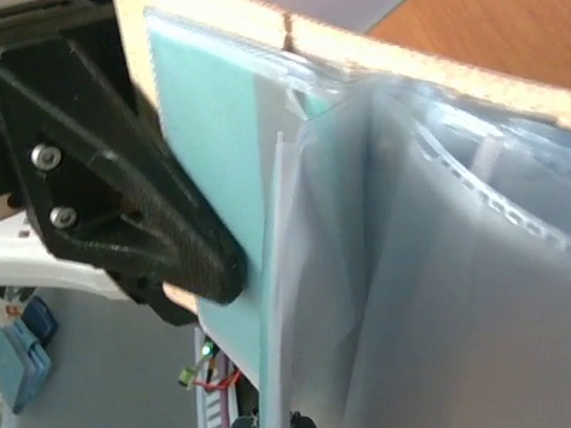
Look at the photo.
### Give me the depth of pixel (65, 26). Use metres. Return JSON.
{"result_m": 0.146}

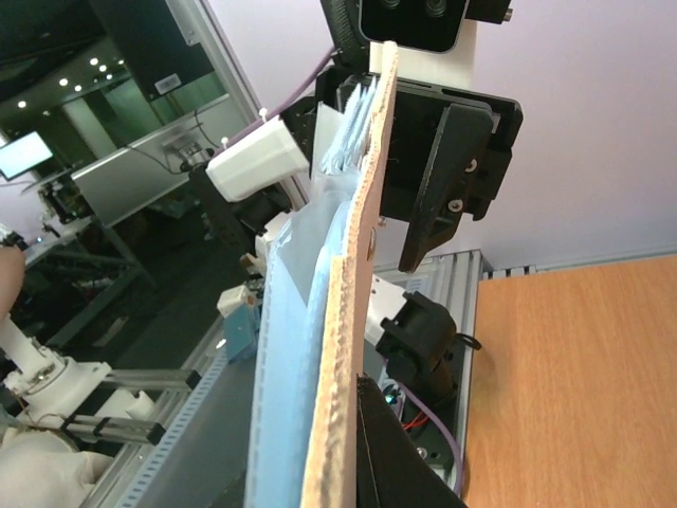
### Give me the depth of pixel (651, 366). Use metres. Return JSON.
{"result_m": 0.462}

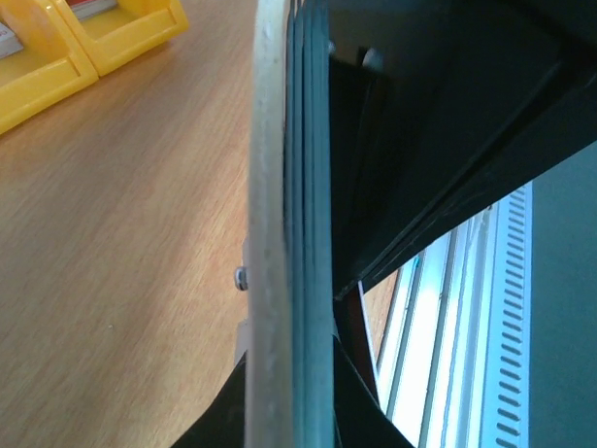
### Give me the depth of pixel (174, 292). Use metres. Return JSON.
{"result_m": 0.300}

